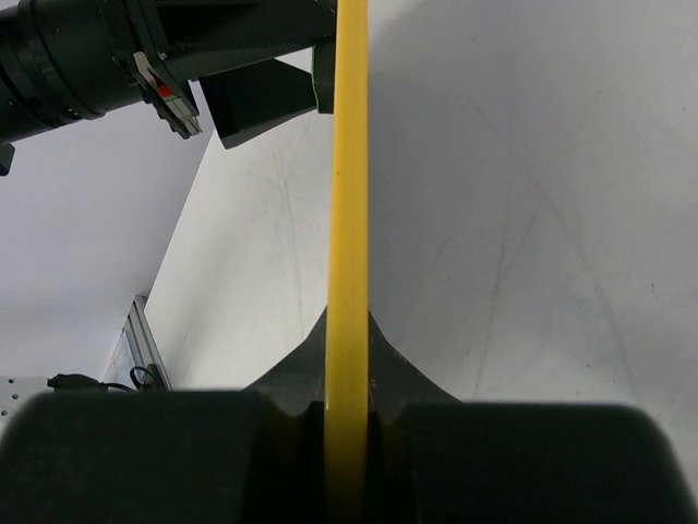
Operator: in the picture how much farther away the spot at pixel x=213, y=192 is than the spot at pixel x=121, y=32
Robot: 17.4 in
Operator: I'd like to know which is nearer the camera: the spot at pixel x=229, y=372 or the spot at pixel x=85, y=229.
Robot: the spot at pixel x=229, y=372
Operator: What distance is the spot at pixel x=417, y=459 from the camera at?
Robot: 1.3 in
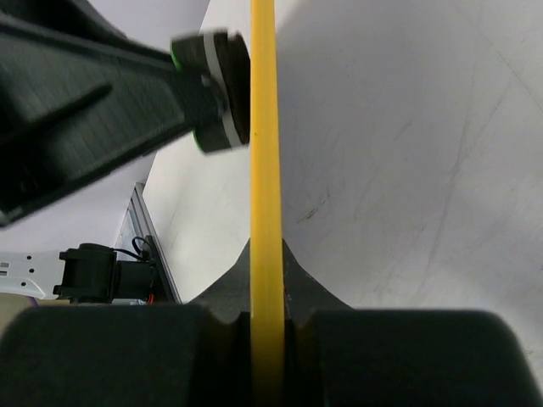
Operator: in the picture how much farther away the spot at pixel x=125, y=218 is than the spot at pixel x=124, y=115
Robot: 27.7 in
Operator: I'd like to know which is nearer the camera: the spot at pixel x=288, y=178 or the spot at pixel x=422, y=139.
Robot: the spot at pixel x=422, y=139
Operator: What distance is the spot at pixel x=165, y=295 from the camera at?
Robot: 20.5 in
